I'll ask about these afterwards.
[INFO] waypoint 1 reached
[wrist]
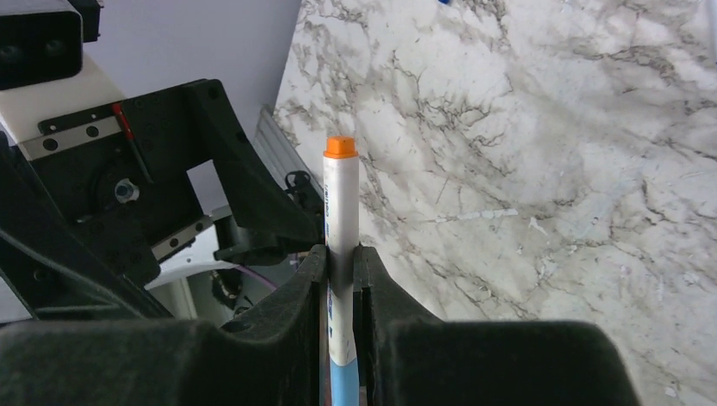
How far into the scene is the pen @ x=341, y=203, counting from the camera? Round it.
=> Roughly 13 cm.
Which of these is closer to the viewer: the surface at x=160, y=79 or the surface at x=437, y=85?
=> The surface at x=437, y=85.
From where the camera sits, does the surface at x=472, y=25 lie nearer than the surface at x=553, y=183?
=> Nope.
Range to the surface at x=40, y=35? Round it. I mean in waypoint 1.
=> Roughly 17 cm.
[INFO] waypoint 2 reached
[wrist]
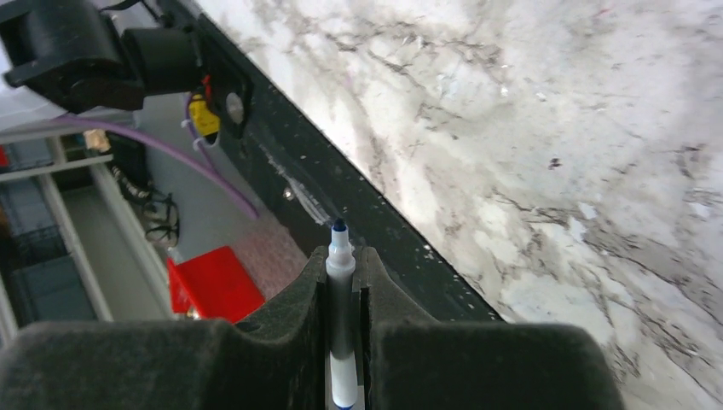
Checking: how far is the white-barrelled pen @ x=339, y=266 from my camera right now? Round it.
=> Roughly 11 cm.
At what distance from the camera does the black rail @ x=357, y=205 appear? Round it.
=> Roughly 28 cm.
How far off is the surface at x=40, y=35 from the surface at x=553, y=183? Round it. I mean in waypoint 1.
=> Roughly 32 cm.
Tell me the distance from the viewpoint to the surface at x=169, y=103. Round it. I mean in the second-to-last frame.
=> Roughly 22 cm.
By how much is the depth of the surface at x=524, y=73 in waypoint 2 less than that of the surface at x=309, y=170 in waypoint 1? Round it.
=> 41 cm.
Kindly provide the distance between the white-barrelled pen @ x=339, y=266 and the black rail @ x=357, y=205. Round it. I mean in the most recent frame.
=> Roughly 17 cm.
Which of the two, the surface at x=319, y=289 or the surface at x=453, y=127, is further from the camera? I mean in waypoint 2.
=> The surface at x=453, y=127.
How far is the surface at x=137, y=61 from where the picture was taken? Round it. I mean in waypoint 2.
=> Roughly 33 cm.
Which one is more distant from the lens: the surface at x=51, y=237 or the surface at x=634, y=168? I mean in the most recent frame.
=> The surface at x=51, y=237.
